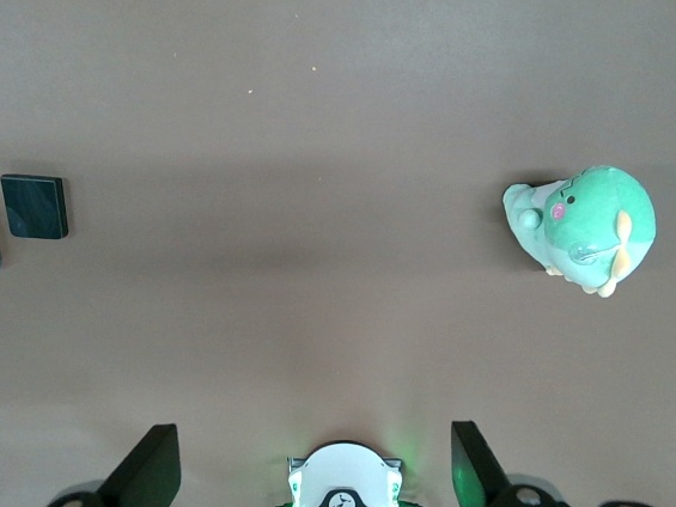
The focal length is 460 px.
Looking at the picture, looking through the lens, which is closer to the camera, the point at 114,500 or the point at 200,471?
the point at 114,500

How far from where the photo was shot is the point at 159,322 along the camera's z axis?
2.251ft

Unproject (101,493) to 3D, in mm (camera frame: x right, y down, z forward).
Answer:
(-60, 60, 115)

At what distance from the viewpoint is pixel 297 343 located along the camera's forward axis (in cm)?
68.9

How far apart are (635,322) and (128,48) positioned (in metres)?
0.774

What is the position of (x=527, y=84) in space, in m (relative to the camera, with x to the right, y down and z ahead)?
(0.230, -0.205, 0.559)

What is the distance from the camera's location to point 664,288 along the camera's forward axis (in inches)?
25.12

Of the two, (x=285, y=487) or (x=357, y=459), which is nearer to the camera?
(x=357, y=459)

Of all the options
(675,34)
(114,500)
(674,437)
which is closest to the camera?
(114,500)

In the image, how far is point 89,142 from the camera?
603 millimetres

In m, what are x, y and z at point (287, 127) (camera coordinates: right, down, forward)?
(-0.063, -0.159, 0.588)

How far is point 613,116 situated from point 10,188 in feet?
2.544

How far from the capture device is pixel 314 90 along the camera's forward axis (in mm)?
572

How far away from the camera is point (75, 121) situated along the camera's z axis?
23.42 inches

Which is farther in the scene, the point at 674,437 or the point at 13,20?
the point at 674,437

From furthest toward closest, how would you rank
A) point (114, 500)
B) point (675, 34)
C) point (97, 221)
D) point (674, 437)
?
1. point (674, 437)
2. point (97, 221)
3. point (675, 34)
4. point (114, 500)

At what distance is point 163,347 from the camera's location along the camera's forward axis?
2.297 feet

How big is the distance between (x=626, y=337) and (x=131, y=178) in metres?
0.734

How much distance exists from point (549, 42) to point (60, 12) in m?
0.579

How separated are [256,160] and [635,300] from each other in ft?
1.847

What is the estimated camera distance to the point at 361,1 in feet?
1.762

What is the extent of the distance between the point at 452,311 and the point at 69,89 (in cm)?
58.2

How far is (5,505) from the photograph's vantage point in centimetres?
81.9
